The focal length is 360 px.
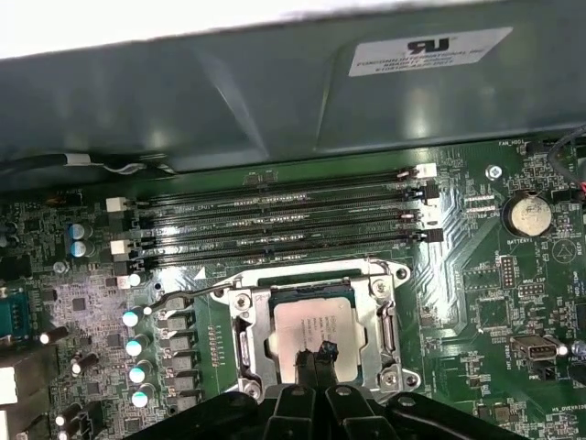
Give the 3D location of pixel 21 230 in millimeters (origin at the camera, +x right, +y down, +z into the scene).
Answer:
(-145, 3, 192)

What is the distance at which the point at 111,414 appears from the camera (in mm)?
193

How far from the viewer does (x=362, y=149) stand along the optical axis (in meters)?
0.183

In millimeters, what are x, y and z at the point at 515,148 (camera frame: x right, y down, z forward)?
(116, -39, 186)

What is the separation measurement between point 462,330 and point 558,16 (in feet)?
0.520

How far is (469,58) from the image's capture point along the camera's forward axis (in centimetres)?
8.2

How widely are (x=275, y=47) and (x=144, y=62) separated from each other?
27 mm

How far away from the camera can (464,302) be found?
0.616ft

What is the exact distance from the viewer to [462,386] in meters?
0.189

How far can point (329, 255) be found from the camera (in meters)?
0.187

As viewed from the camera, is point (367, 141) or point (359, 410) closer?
point (359, 410)

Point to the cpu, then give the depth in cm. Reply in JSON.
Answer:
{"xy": [311, 321], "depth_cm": 18.1}

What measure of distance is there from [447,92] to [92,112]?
0.331ft

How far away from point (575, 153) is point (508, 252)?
0.202ft

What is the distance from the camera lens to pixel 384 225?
185mm

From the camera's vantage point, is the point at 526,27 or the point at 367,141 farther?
the point at 367,141

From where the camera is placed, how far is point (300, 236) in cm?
18.7

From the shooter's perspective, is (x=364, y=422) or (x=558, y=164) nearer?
(x=364, y=422)
